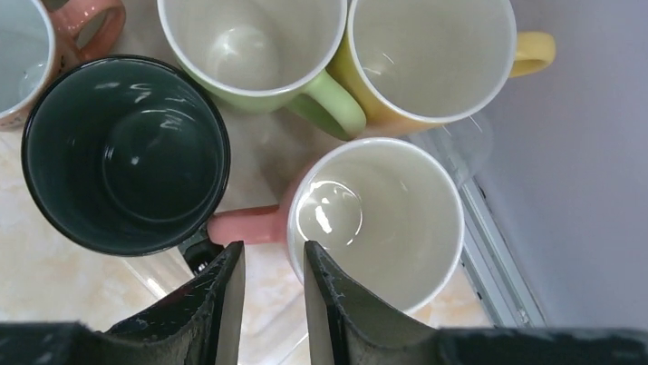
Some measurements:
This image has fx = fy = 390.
Operator: Before I pick it up, is the dark green cup wider than 200 millimeters?
A. Yes B. No
Robot: B
